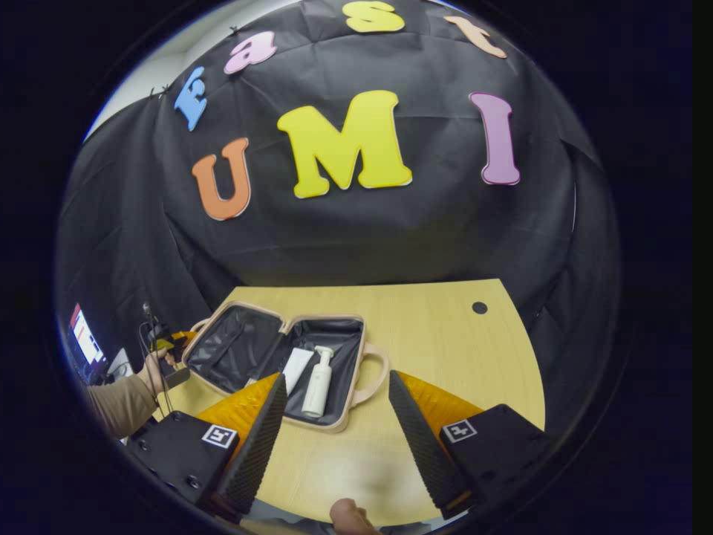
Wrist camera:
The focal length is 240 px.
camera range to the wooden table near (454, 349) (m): 0.54
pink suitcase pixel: (359, 349)
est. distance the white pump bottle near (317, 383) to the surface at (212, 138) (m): 0.93
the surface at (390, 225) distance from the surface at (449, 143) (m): 0.33
